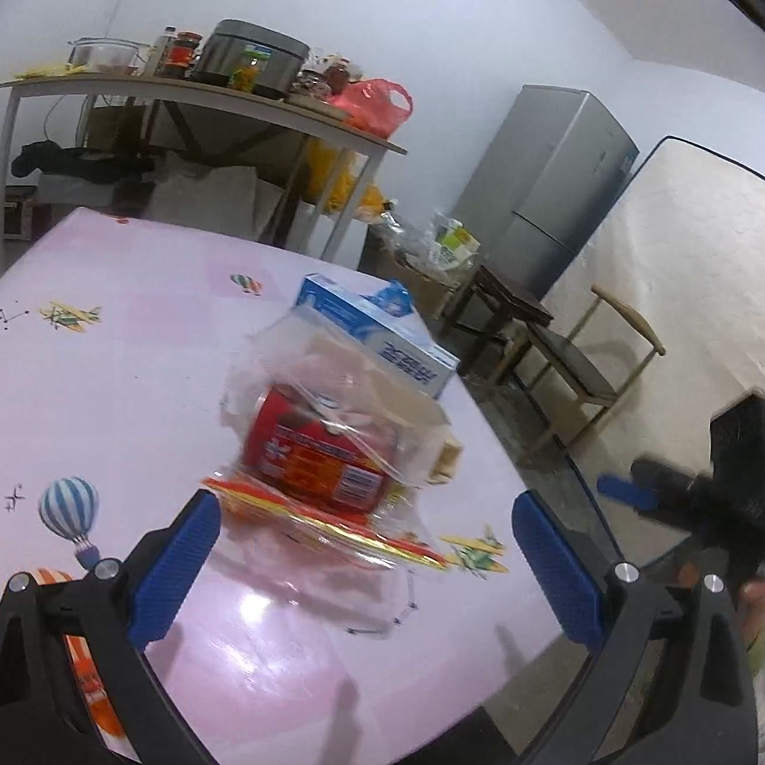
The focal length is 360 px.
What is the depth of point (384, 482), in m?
0.21
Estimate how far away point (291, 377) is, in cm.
23.1
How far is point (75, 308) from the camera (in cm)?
26.5
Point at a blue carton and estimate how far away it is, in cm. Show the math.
Location: (402, 349)
Opposite edges: (303, 281), (448, 379)
Apparent size = sqrt((448 - 303)^2 + (379 - 281)^2) = 175 px
Real size ≈ 20.2 cm
Depth = focal length * real size / apparent size = 360 * 20.2 / 175 = 41.6 cm
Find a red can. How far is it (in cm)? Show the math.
Location: (301, 452)
Opposite edges: (253, 421), (383, 492)
Apparent size = sqrt((383 - 253)^2 + (492 - 421)^2) = 148 px
Real size ≈ 8.7 cm
Depth = focal length * real size / apparent size = 360 * 8.7 / 148 = 21.2 cm
